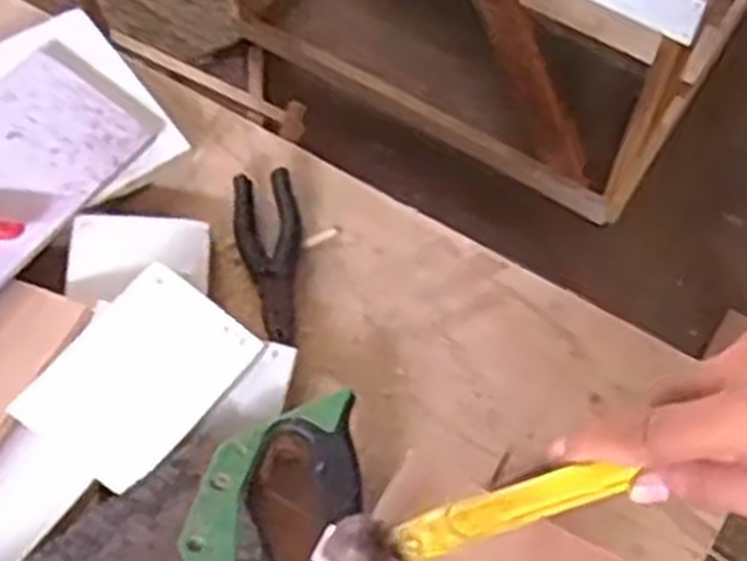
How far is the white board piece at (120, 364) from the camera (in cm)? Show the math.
Edges: (207, 297), (68, 453)
Actual size: about 14.3 cm
Apparent size = sqrt((207 - 68)^2 + (453 - 297)^2) = 209 px
Focal length: about 1010 px
Distance from the camera = focal length * actual size / apparent size = 1010 * 14.3 / 209 = 69.1 cm
